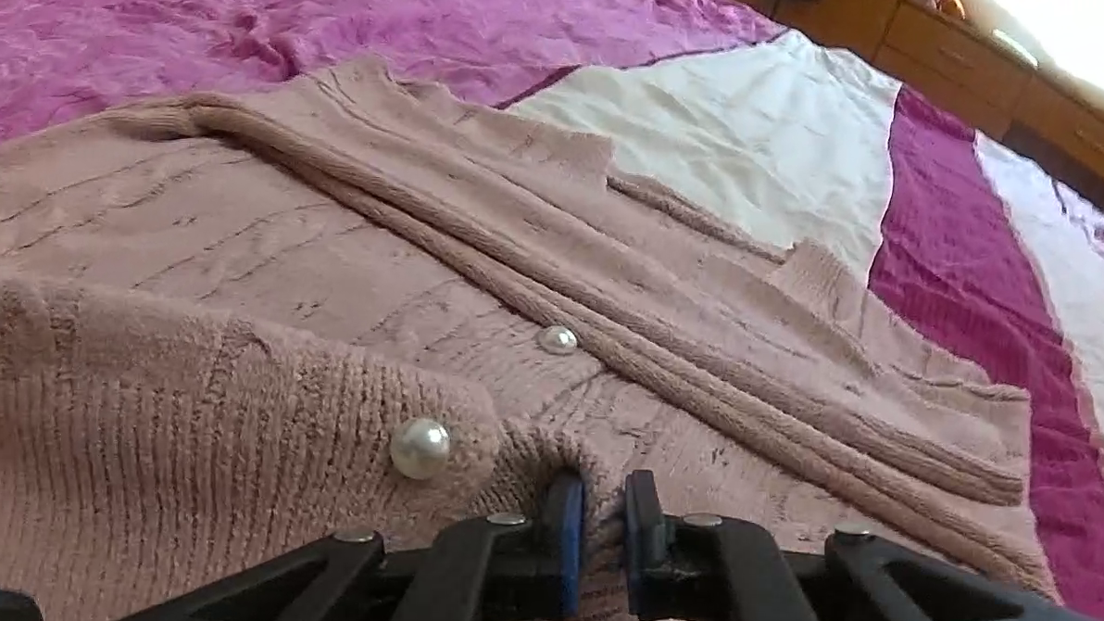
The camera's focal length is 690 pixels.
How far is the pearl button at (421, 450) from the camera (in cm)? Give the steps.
True size ≈ 1.3 cm
Endpoints: (421, 418), (421, 481)
Apparent size = 481 - 418 = 63 px
Depth = focal length * true size / apparent size = 690 * 1.3 / 63 = 14.2 cm
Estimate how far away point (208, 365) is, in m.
0.13
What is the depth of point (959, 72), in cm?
206.2
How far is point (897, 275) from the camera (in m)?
0.47
